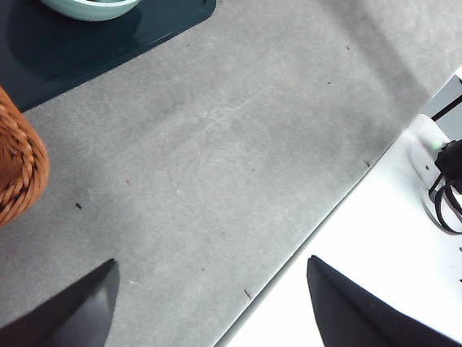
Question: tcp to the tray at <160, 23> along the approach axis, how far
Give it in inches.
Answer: Estimated 11.4 in.

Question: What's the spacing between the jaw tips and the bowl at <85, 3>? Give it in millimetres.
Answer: The bowl at <85, 3> is 239 mm away.

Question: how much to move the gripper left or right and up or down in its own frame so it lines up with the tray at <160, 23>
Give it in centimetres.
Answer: Shift 5.4 cm left and 8.7 cm up.

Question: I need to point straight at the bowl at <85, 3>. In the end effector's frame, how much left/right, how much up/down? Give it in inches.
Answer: Go 3.8 in left and 3.8 in up.

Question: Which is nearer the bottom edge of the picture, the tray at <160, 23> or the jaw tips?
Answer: The jaw tips are closer to the bottom edge than the tray at <160, 23>.

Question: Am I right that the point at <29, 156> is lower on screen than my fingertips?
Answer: No.

